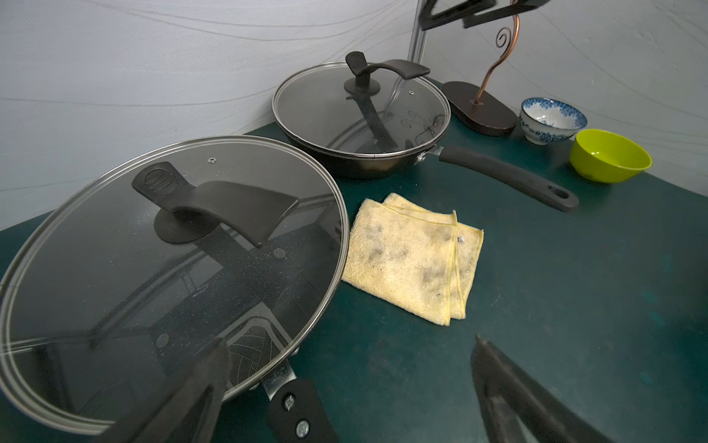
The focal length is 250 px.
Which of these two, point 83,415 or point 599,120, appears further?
point 599,120

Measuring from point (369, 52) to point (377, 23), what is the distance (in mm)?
61

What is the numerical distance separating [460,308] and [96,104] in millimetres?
529

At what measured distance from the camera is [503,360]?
8.2cm

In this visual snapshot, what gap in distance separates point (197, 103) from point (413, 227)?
1.329 ft

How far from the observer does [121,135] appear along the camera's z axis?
36.6 cm

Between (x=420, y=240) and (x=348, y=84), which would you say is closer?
(x=420, y=240)

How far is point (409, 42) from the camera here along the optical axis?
0.714m

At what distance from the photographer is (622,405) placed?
0.807ft

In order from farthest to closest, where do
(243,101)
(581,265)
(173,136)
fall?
(243,101)
(173,136)
(581,265)

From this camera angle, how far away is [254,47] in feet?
1.454

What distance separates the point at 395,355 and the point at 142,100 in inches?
18.71

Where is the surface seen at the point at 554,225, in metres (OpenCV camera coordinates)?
(0.318, 0.014, 0.385)

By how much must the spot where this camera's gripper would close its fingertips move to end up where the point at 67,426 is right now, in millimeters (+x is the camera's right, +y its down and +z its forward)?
(-180, 75, 61)

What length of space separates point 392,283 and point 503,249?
0.588 feet

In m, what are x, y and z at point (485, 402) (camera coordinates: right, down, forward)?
(0.047, 0.061, 0.086)

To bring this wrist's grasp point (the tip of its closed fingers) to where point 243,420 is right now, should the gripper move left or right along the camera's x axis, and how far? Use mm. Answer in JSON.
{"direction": "left", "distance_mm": 98}

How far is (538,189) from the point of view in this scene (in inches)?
11.25

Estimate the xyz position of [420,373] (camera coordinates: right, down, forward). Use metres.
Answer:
(0.072, 0.152, 0.255)

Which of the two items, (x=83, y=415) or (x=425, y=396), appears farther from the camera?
(x=425, y=396)

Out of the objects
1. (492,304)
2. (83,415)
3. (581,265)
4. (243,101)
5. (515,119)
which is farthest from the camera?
(515,119)

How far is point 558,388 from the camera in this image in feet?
0.829

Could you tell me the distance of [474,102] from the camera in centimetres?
57.5

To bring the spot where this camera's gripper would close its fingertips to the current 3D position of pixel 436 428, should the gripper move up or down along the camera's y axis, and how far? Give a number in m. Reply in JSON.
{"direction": "down", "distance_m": 0.134}

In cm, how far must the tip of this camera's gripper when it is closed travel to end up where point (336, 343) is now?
19.2

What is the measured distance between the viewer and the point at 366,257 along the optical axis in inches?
12.87

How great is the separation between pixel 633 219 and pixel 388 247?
41.2cm
